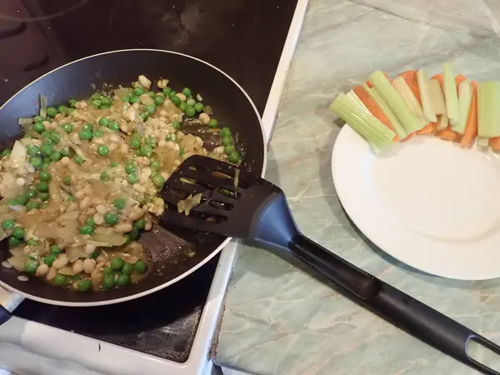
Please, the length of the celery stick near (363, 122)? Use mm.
75 mm.
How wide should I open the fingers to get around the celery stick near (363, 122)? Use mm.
23 mm.
